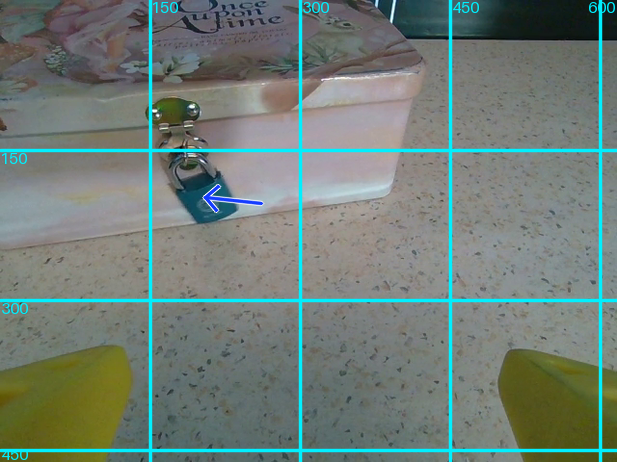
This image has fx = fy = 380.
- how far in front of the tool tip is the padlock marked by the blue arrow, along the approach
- 0.111 m
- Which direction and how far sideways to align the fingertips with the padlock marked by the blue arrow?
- left 0.056 m
